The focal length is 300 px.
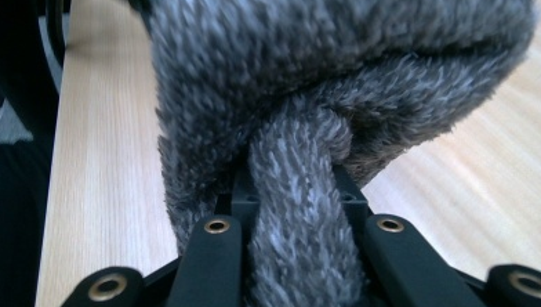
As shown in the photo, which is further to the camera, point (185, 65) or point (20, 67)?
point (20, 67)

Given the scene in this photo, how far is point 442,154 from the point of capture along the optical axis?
8.08 inches

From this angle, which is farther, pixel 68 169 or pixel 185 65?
pixel 68 169

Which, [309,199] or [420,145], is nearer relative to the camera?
[309,199]

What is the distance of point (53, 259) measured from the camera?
157 millimetres

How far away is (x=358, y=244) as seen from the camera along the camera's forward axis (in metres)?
0.08

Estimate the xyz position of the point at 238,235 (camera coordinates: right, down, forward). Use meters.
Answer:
(-0.007, 0.019, 0.069)

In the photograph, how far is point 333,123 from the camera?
83mm

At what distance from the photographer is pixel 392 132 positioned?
0.09 meters

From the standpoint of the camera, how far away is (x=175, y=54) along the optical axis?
64 mm

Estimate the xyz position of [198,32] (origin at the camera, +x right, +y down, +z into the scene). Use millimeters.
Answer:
(-15, -25, 62)

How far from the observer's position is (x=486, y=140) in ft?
0.70

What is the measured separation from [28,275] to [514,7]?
11.14 inches

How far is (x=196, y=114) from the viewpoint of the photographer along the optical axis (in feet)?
0.24

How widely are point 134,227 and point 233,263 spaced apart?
0.430ft

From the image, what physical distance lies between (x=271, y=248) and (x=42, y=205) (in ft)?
0.83

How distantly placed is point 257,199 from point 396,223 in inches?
1.39

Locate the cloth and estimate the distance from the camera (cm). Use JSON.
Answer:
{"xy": [301, 219], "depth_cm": 6.9}
